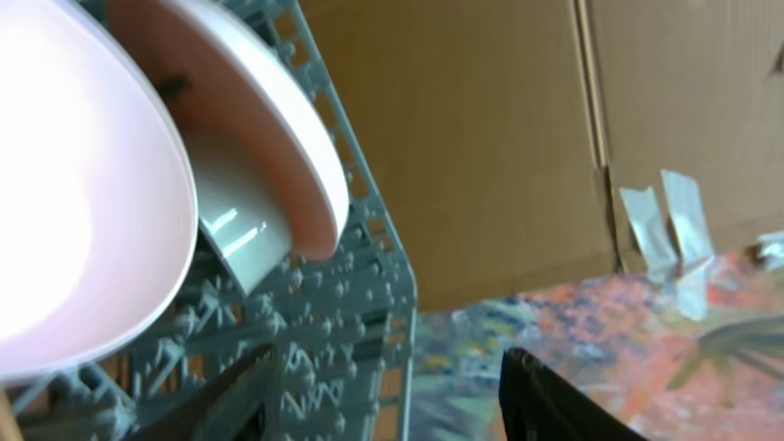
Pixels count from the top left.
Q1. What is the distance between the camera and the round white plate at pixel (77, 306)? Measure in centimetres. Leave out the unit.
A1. 13.2

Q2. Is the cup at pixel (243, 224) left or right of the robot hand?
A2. left

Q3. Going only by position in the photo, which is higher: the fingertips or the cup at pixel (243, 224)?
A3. the cup at pixel (243, 224)

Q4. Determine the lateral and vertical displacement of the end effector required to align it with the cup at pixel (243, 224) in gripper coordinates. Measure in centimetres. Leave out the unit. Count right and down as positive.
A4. (-8.4, 2.8)

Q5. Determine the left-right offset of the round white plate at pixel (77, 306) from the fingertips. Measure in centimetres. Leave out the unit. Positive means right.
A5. -10.5

